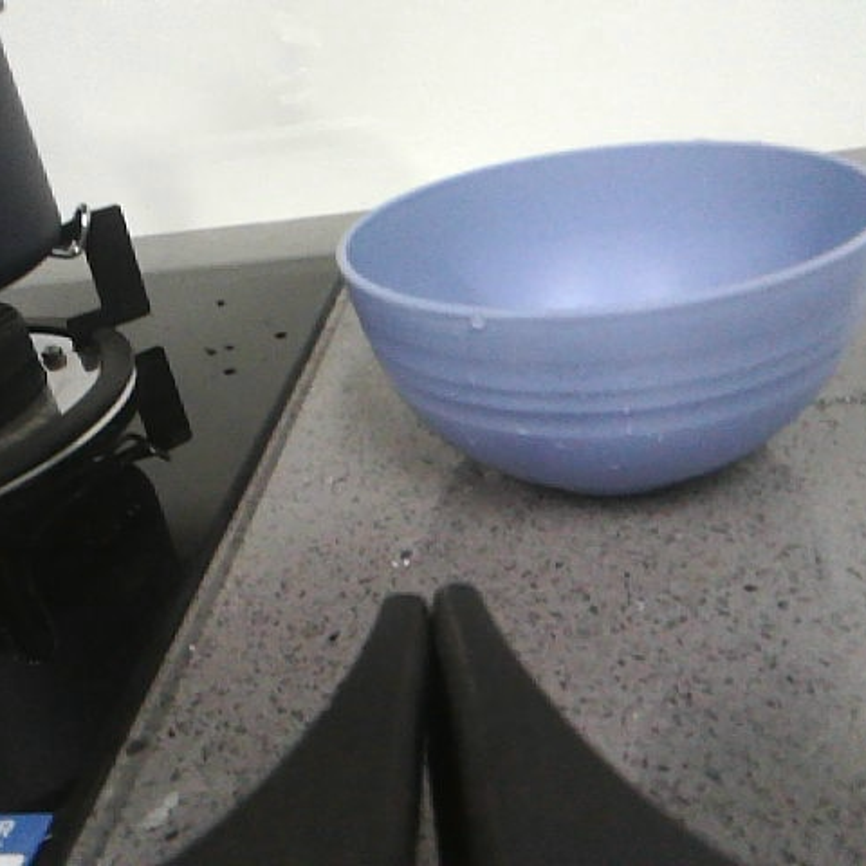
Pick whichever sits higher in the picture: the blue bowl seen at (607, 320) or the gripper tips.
The blue bowl seen at (607, 320).

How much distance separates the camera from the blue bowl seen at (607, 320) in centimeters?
~18.6cm.

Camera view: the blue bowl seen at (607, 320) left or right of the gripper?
Right.

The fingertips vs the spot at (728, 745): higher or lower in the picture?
Higher.

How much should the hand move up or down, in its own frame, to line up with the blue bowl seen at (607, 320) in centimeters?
Up: 2.4cm.

